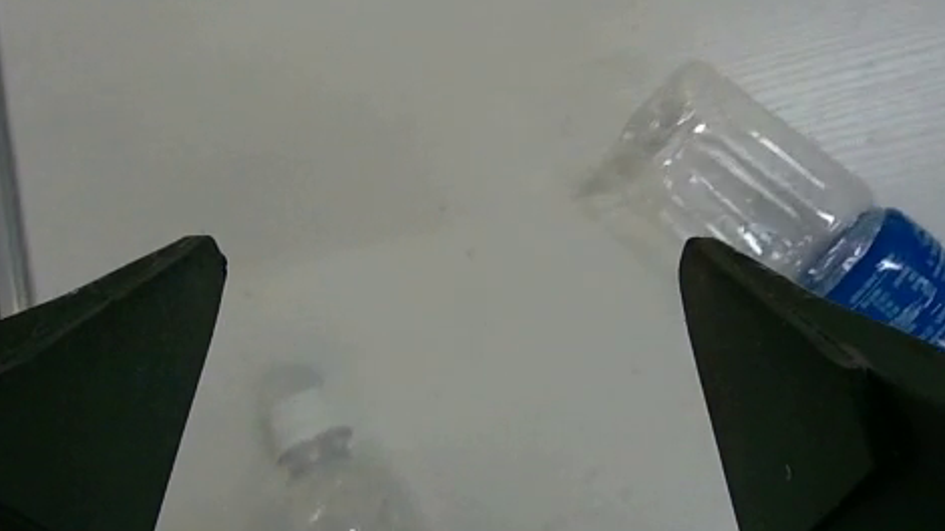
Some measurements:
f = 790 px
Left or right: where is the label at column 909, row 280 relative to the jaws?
right
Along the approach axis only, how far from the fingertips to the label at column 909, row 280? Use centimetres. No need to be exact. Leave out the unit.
6
